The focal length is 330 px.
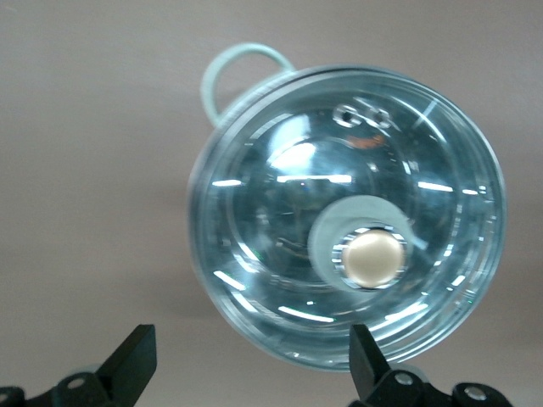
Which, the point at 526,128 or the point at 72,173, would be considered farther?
the point at 526,128

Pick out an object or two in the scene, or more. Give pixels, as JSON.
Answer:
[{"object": "lid", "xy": [280, 195]}]

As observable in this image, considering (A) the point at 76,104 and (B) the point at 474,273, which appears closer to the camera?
(B) the point at 474,273

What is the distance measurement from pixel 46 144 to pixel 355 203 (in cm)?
33.5

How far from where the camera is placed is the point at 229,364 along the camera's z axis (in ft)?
1.419

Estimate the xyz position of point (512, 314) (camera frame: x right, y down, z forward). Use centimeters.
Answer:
(32.7, 14.7, 44.6)

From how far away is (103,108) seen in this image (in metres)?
0.349

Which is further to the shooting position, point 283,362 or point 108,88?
point 283,362

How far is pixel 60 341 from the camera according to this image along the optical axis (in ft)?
1.338

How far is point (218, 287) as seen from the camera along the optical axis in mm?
267

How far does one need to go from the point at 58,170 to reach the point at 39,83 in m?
0.090

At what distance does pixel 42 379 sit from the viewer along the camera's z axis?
418 millimetres

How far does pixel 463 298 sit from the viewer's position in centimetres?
29.0

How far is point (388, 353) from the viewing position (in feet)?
0.956

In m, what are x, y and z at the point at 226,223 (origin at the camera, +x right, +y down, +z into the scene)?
(-0.040, 0.014, 0.276)

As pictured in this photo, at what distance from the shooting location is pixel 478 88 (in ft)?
1.227

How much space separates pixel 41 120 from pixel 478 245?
1.468ft

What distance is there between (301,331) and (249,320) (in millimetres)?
52
